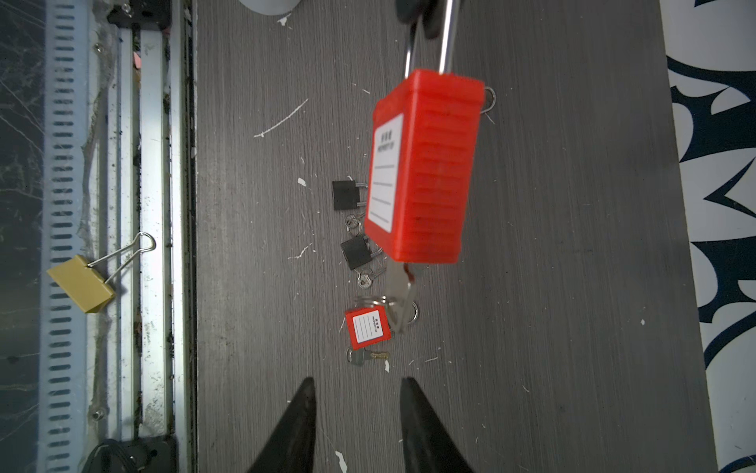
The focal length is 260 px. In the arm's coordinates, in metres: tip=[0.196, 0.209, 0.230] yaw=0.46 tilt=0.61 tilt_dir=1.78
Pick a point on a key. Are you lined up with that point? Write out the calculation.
Key: at (355, 355)
Spot straight below the gripper: (326, 309)
Error right in the picture ≈ 0.035 m
Error up in the picture ≈ -0.052 m
Picture right, in the arm's axes = (cos(yaw), sin(yaw)) = (cos(0.46), sin(0.46)) = (0.896, 0.444)
Picture up, in the arm's axes = (-sin(yaw), cos(yaw)) = (-0.444, 0.896)
Move = error right * picture right + error up * picture up = 0.035 * (0.896, 0.444) + (-0.052) * (-0.444, 0.896) = (0.054, -0.031) m
Goal = tip + move = (0.196, 0.209) + (0.054, -0.031) = (0.250, 0.178) m
Distance to move = sqrt(0.054^2 + (-0.031)^2) = 0.062 m
Lined up (within 0.02 m)? 0.062 >= 0.02, so no
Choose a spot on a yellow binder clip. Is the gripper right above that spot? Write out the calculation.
Yellow binder clip: at (75, 274)
Spot straight below the gripper: (326, 309)
Error right in the picture ≈ -0.243 m
Error up in the picture ≈ 0.038 m
Picture right, in the arm's axes = (cos(yaw), sin(yaw)) = (cos(0.46), sin(0.46)) = (0.896, 0.444)
Picture up, in the arm's axes = (-sin(yaw), cos(yaw)) = (-0.444, 0.896)
Move = error right * picture right + error up * picture up = -0.243 * (0.896, 0.444) + 0.038 * (-0.444, 0.896) = (-0.235, -0.074) m
Goal = tip + move = (0.196, 0.209) + (-0.235, -0.074) = (-0.039, 0.135) m
Distance to move = sqrt((-0.235)^2 + (-0.074)^2) = 0.246 m
Lined up (within 0.02 m)? 0.246 >= 0.02, so no
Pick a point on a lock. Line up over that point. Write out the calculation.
Lock: at (426, 117)
Spot straight below the gripper: (326, 309)
Error right in the picture ≈ 0.010 m
Error up in the picture ≈ 0.074 m
Picture right, in the arm's axes = (cos(yaw), sin(yaw)) = (cos(0.46), sin(0.46)) = (0.896, 0.444)
Picture up, in the arm's axes = (-sin(yaw), cos(yaw)) = (-0.444, 0.896)
Move = error right * picture right + error up * picture up = 0.010 * (0.896, 0.444) + 0.074 * (-0.444, 0.896) = (-0.024, 0.071) m
Goal = tip + move = (0.196, 0.209) + (-0.024, 0.071) = (0.172, 0.280) m
Distance to move = sqrt((-0.024)^2 + 0.071^2) = 0.075 m
Lined up to begin with (within 0.02 m)? 0.075 >= 0.02, so no
